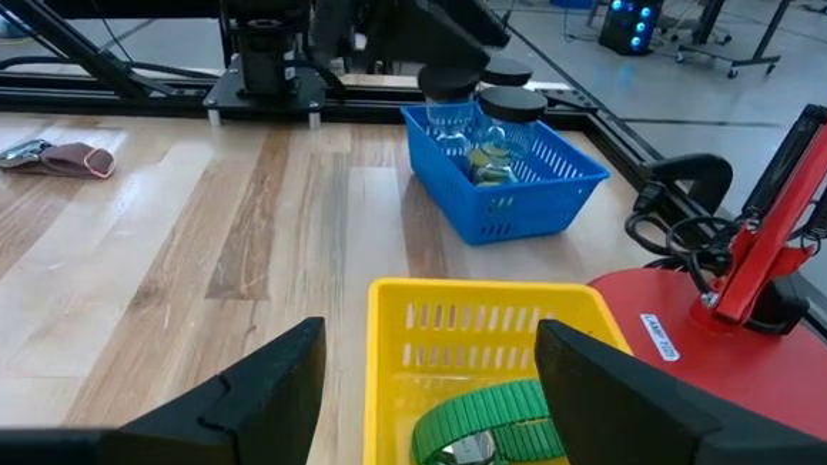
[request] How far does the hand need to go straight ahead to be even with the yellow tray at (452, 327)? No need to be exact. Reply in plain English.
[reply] That'd be 11 cm.
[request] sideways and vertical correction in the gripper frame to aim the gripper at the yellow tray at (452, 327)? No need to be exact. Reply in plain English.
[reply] The gripper should go 2 cm right and 6 cm down.
